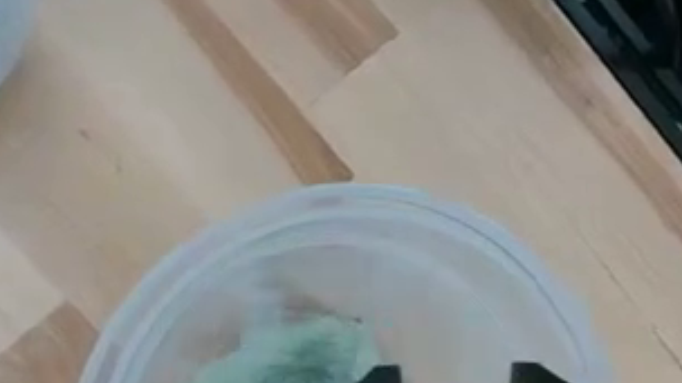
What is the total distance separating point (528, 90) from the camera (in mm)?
250

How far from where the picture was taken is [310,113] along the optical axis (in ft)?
0.763

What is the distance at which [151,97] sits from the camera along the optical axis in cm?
22.4

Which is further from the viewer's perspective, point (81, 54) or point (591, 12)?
point (591, 12)

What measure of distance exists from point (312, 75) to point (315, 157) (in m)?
0.027

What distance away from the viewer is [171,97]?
225 mm

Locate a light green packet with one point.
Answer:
(274, 381)

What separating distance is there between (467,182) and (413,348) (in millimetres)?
58

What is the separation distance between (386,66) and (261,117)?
0.045 meters

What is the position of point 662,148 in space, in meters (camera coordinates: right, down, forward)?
(0.117, -0.016, 0.258)

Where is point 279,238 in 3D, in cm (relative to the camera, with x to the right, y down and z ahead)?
(-1.1, 0.9, 13.7)

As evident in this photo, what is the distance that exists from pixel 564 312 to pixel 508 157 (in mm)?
107

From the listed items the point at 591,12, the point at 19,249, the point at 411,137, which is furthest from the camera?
the point at 591,12

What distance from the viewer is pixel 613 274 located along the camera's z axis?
0.801 ft

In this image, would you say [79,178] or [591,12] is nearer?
[79,178]

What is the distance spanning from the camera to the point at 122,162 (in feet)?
0.714

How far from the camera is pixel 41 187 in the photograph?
212 mm

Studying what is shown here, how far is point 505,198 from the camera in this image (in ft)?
0.790
